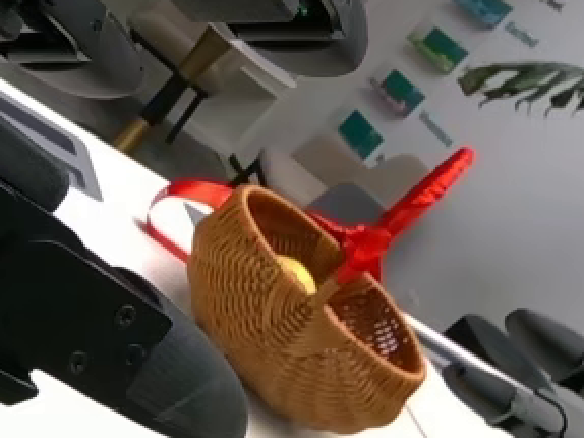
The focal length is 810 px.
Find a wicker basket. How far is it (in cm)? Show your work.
Location: (332, 355)
Endpoints: (200, 225), (396, 414)
Span in pixels = sqrt((396 - 200)**2 + (414 - 225)**2) = 272 px
True span ~ 17.3 cm
Depth = focal length * true span / span in pixels = 810 * 17.3 / 272 = 51.5 cm
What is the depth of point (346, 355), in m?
0.484
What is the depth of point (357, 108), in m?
3.798
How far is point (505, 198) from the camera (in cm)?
303.7
